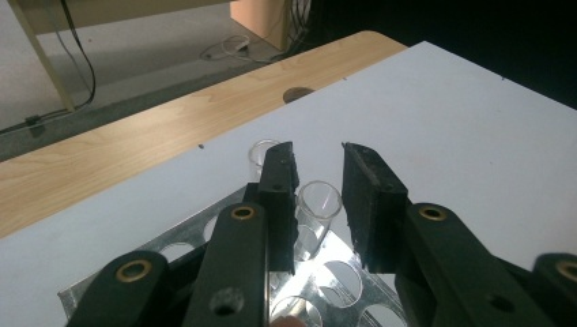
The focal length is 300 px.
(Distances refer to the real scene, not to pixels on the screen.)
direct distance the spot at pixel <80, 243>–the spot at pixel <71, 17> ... 125.0 cm
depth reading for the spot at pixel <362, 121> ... 31.1 cm
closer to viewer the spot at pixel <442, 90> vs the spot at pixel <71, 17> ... the spot at pixel <442, 90>
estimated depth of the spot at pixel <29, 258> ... 18.6 cm
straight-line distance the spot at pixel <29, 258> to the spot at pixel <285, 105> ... 24.3 cm
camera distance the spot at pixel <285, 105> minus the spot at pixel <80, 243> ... 12.3 cm
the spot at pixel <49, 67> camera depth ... 117.3 cm
